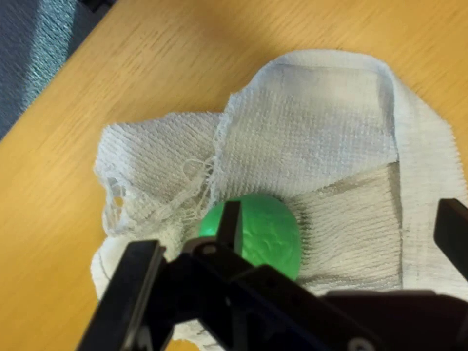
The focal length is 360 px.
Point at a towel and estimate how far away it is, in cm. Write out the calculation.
Pixel: (325, 138)
Edge pixels: (95, 172), (463, 175)
Span in pixels = √((463 - 95)² + (175 - 172)²) = 368 px
Real span ≈ 29.8 cm
Distance from the camera = focal length × real span / span in pixels = 360 × 29.8 / 368 = 29.2 cm
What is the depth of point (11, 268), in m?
0.349
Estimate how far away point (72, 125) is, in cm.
32.1
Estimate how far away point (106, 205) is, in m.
0.282
